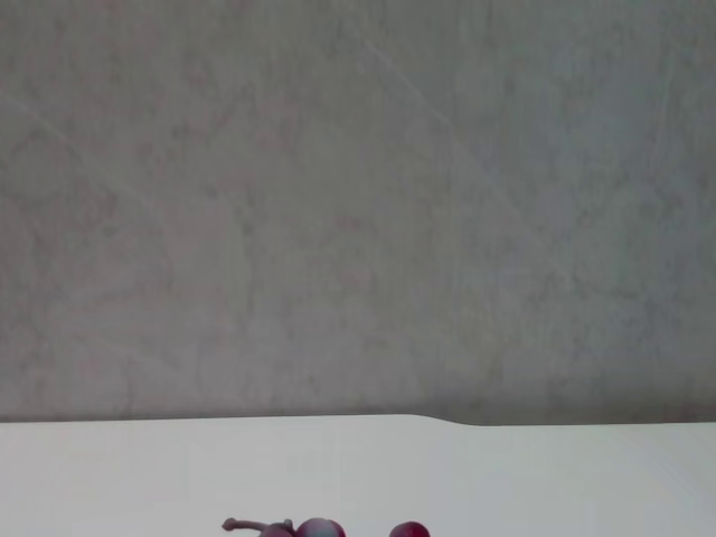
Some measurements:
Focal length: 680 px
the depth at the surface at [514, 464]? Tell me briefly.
Estimated at 44.9 centimeters.
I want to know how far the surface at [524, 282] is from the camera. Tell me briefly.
Estimated at 52.4 centimeters.
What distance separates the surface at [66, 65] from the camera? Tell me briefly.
The surface at [66, 65] sits about 47.1 centimeters away.
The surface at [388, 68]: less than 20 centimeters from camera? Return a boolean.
false
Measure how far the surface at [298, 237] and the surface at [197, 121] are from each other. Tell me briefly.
About 10.9 centimeters, straight-line.
